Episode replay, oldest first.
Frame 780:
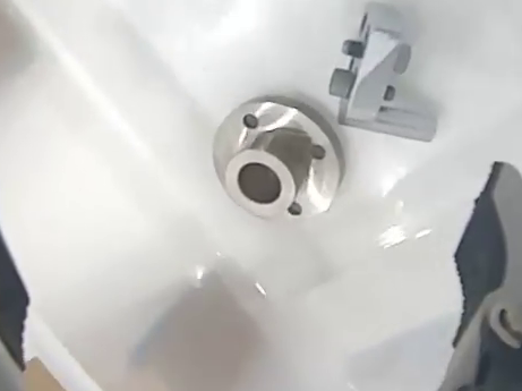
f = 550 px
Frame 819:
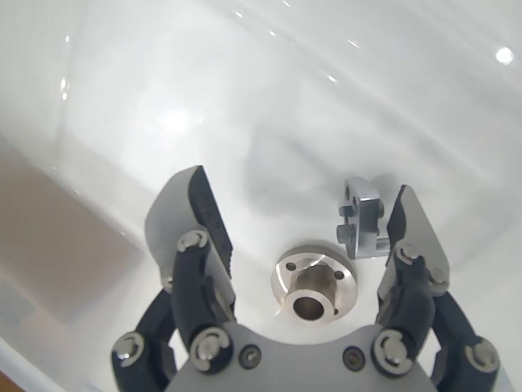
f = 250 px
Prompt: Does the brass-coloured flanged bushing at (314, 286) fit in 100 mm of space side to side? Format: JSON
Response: {"answer": true}

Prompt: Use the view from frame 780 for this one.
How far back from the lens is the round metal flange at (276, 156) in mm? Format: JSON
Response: {"answer_mm": 209}

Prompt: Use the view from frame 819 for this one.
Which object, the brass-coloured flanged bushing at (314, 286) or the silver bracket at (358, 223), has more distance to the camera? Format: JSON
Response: {"answer": "brass-coloured flanged bushing"}

